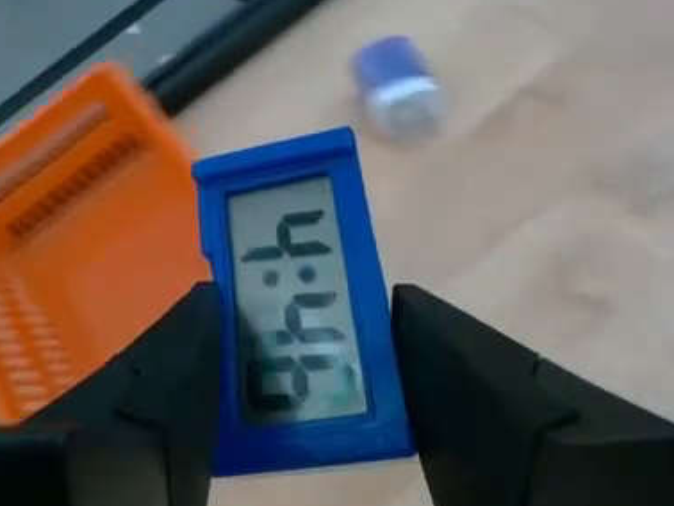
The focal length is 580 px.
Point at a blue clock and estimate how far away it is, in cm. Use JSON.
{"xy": [312, 408], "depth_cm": 9.2}
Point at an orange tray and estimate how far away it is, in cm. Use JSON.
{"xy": [63, 227], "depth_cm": 29.8}
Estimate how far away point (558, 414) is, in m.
0.061
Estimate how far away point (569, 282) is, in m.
0.221
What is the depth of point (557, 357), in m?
0.212
